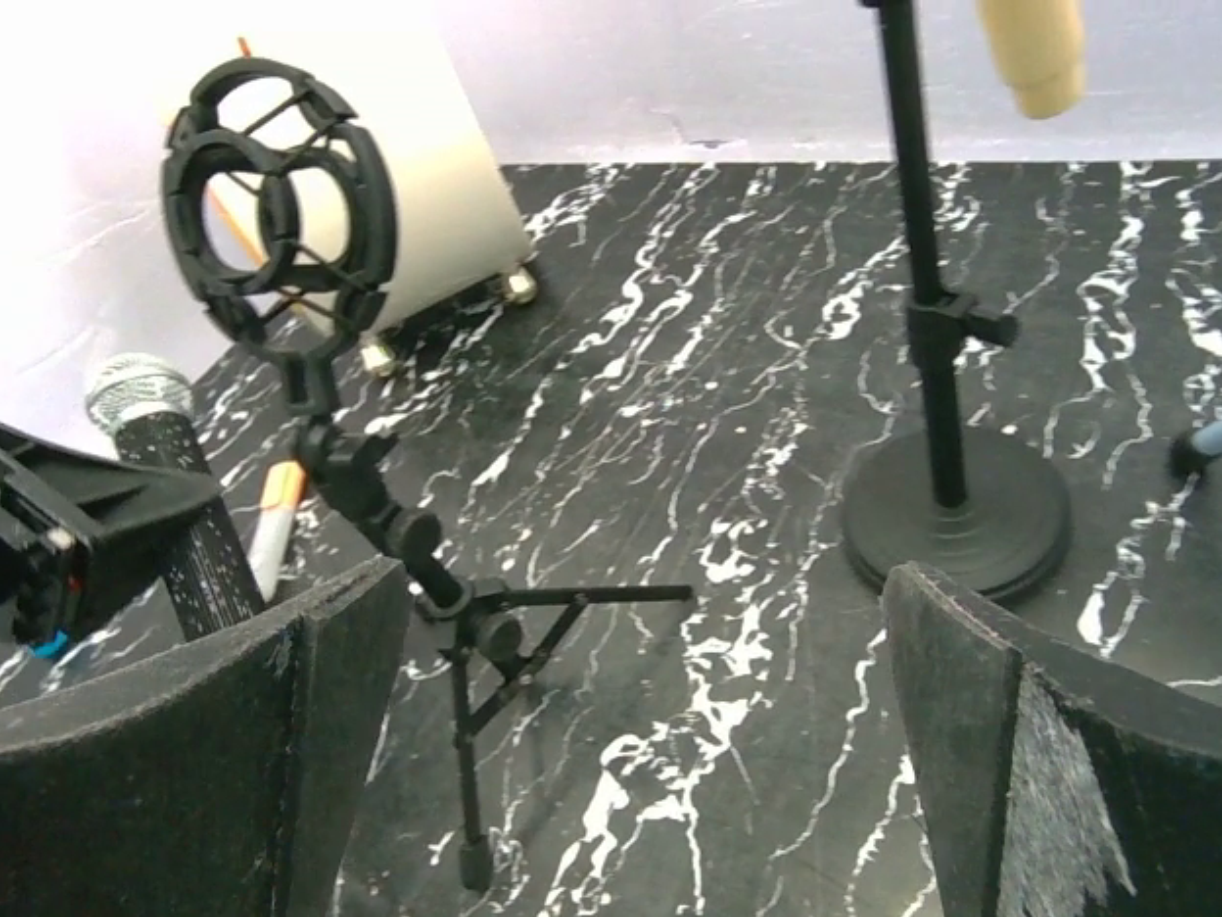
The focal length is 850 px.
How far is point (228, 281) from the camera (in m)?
0.280
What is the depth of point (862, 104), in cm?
66.4
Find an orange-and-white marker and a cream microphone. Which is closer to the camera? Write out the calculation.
Orange-and-white marker: pixel (273, 500), depth ≈ 59.2 cm
Cream microphone: pixel (1029, 63), depth ≈ 30.8 cm
Compare the depths: 30.8 < 59.2
Closer: cream microphone
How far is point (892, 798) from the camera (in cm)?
35.9
